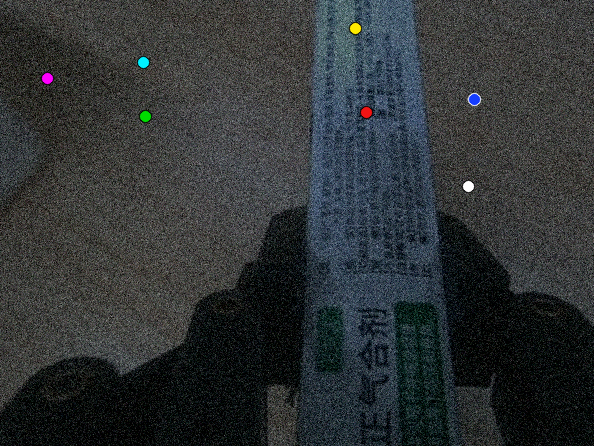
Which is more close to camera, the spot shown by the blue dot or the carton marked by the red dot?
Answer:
the carton marked by the red dot
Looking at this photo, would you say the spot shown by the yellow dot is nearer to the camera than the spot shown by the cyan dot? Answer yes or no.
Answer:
yes
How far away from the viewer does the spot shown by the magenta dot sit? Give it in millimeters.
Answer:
~247 mm
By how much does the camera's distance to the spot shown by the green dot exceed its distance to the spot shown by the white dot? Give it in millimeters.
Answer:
~33 mm
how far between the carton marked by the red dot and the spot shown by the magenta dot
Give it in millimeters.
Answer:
~229 mm
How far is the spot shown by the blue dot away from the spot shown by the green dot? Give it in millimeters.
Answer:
~184 mm
